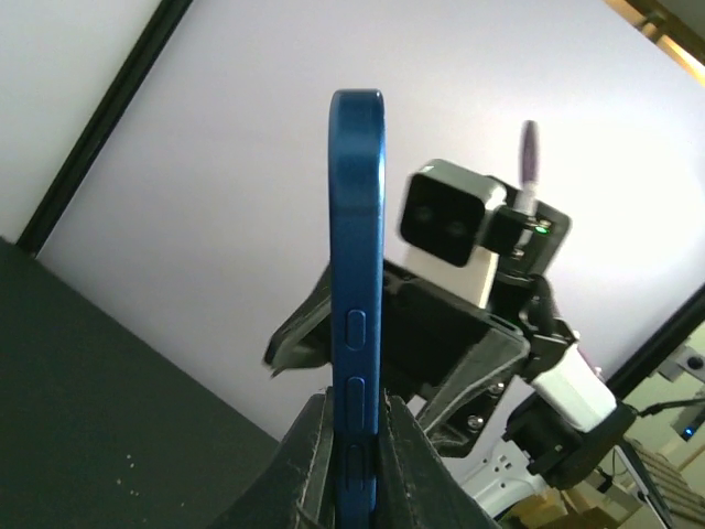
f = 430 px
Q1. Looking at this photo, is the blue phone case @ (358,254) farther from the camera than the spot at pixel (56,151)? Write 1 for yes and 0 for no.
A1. 0

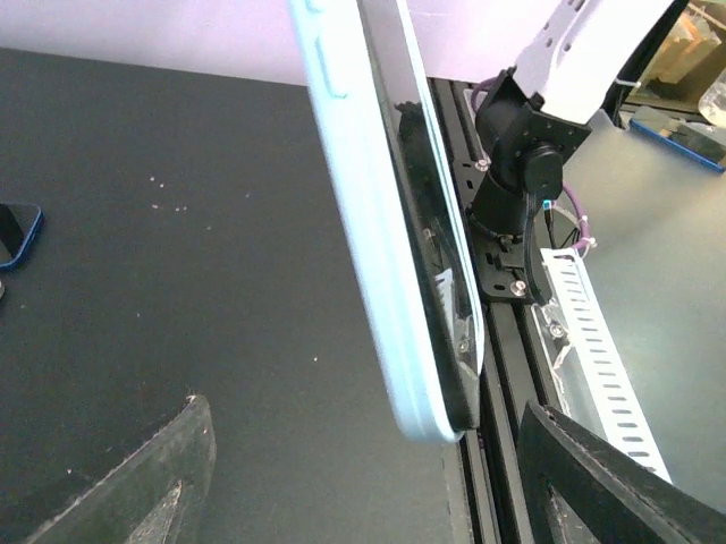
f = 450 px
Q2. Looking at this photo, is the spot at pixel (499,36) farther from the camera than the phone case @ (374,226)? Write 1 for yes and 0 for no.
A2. 1

